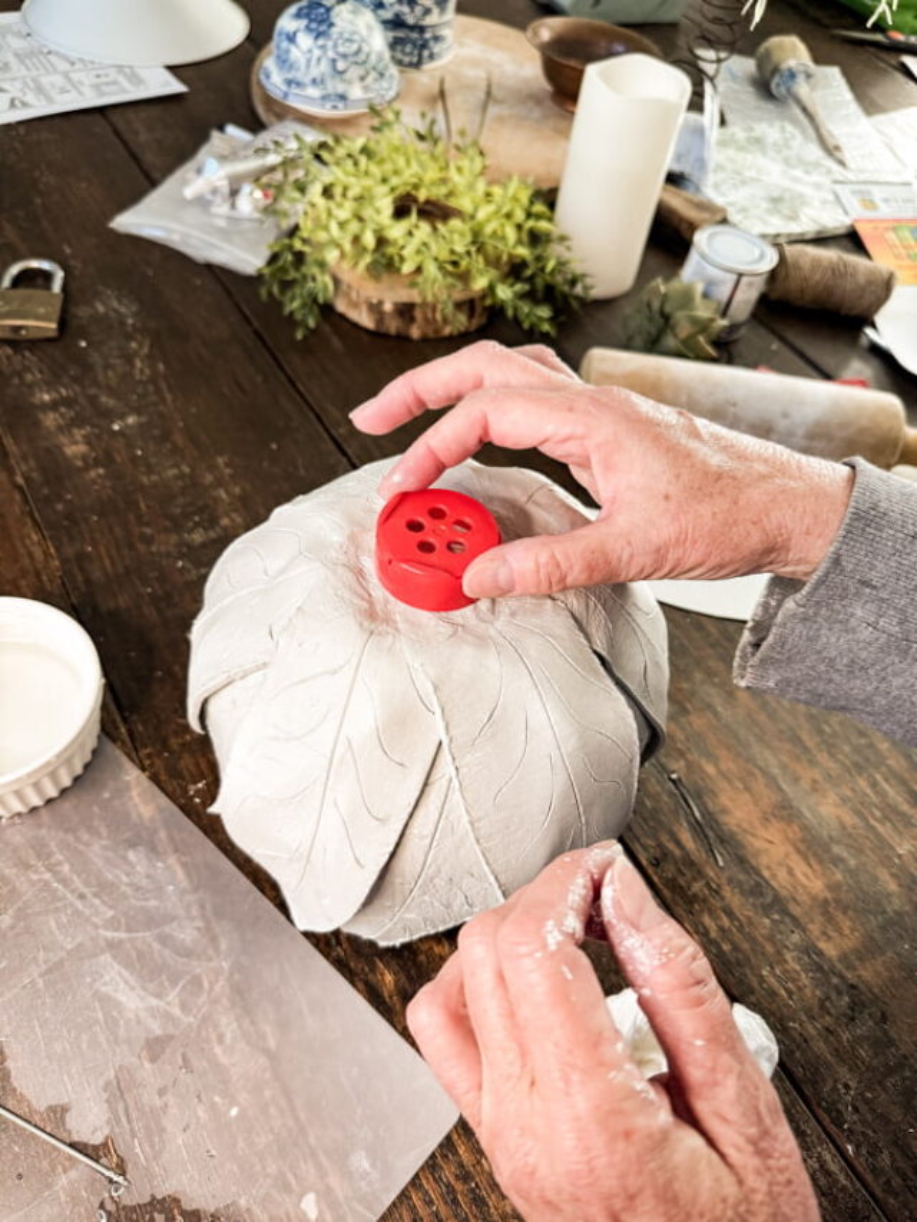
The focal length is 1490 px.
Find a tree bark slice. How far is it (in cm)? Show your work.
Pixel: (401, 307)
Endpoints: (334, 292), (483, 323)
Span in pixels = √((483 − 334)² + (323 − 292)²) = 152 px
True span ≈ 9.0 cm
Depth = focal length × true span / span in pixels = 1490 × 9.0 / 152 = 88.2 cm
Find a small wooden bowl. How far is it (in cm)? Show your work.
Pixel: (579, 50)
Endpoints: (542, 59), (648, 39)
Span in pixels = √((648 − 542)² + (59 − 39)²) = 108 px
True span ≈ 7.5 cm
Depth = focal length × true span / span in pixels = 1490 × 7.5 / 108 = 103.5 cm
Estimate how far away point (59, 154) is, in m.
0.969
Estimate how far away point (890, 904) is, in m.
0.702
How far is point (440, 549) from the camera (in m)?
0.619
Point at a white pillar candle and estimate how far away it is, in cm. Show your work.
Pixel: (618, 164)
Endpoints: (595, 295), (641, 55)
Span in pixels = √((641 − 595)² + (295 − 55)²) = 244 px
True span ≈ 14.7 cm
Depth = focal length × true span / span in pixels = 1490 × 14.7 / 244 = 89.8 cm
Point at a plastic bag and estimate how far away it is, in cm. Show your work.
Pixel: (202, 218)
Endpoints: (119, 232), (320, 135)
Span in pixels = √((320 − 119)² + (232 − 135)²) = 223 px
True span ≈ 13.9 cm
Depth = focal length × true span / span in pixels = 1490 × 13.9 / 223 = 92.9 cm
